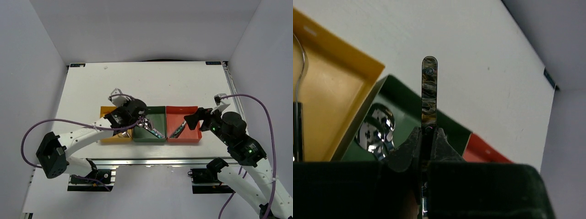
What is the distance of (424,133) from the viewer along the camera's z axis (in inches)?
5.38

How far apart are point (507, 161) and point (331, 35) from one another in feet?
1.33

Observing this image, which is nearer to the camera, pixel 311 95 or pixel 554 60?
pixel 311 95

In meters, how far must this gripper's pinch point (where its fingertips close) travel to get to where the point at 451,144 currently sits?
0.22

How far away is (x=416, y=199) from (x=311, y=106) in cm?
23.0

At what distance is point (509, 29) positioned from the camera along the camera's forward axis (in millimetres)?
551

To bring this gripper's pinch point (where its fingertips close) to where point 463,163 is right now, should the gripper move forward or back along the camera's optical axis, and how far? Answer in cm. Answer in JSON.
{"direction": "back", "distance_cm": 11.6}

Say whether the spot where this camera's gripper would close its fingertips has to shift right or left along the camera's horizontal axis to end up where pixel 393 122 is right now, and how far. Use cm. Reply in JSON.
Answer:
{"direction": "left", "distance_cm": 6.6}

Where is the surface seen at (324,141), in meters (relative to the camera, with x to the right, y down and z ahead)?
(-0.156, 0.042, 0.248)

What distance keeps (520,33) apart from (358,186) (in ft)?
2.24

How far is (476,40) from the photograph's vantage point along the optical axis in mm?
454

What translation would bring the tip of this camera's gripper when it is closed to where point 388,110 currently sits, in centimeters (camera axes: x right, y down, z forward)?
(-7.4, -1.8, 14.9)

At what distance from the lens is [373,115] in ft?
0.91

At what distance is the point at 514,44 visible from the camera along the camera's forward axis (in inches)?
22.23

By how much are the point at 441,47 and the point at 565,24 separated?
40.8 cm

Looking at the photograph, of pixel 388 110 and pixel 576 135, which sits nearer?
pixel 388 110

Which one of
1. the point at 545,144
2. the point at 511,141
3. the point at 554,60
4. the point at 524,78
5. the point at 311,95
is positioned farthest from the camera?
the point at 545,144

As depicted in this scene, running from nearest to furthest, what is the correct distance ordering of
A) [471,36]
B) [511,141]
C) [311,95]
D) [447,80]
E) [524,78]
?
[311,95]
[447,80]
[471,36]
[511,141]
[524,78]

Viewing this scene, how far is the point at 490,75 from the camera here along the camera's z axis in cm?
48.2

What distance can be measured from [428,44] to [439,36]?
0.123 ft

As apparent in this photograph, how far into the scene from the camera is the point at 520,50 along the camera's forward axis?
0.58m

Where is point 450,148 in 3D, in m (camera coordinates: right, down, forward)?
(0.008, 0.020, 0.097)

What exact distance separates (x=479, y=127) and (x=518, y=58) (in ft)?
0.96

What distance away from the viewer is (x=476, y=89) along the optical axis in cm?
44.5

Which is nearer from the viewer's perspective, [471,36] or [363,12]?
[363,12]

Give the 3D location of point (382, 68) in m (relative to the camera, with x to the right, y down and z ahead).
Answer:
(-0.071, -0.057, 0.236)

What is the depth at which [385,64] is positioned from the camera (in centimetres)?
30.8
